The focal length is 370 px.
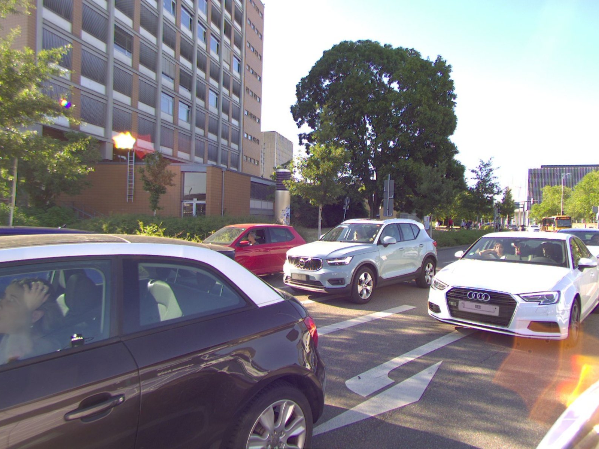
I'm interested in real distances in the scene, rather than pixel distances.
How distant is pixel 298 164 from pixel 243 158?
46.0 metres

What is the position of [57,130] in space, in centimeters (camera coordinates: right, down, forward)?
(-1897, -709, 2822)

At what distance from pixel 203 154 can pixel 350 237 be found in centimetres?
4371

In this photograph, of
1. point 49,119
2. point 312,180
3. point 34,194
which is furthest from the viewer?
point 34,194

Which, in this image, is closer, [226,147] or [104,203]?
[104,203]

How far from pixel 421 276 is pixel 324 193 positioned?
798cm

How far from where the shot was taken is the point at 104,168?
93.5 ft

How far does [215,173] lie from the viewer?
90.0ft

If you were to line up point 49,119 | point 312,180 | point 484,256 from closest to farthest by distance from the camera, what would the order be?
point 484,256 < point 49,119 < point 312,180

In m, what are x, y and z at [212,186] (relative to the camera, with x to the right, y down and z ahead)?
(-6.40, -2.68, 27.20)

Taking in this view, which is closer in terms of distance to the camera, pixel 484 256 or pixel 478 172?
pixel 484 256

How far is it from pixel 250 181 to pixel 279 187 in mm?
10990

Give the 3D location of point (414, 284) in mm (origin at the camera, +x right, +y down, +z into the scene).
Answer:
(2860, 1423, 9373)

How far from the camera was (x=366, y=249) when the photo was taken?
729 cm

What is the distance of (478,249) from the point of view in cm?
637

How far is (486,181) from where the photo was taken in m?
32.8

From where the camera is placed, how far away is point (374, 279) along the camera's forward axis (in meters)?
7.36

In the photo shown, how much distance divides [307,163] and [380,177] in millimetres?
18875

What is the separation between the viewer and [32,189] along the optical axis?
24.0 meters

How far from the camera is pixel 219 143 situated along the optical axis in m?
51.8

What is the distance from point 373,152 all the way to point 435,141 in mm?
5423

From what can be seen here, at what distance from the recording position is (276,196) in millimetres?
22504

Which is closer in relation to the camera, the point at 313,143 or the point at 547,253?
the point at 547,253
